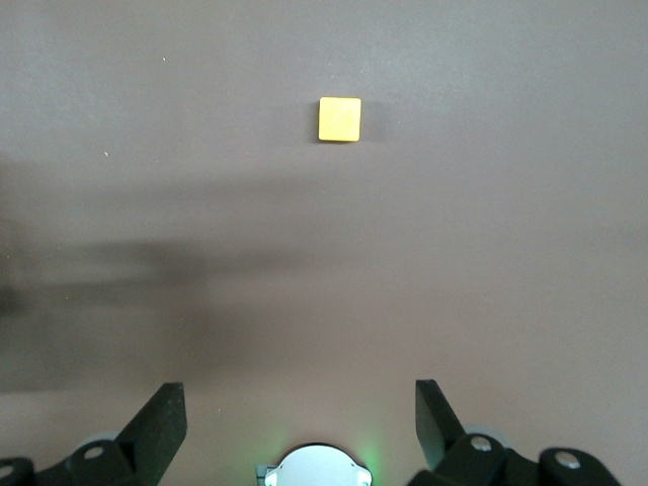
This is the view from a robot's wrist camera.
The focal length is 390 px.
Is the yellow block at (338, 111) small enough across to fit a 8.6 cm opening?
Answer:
yes
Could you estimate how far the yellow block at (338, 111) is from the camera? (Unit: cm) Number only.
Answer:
46.8
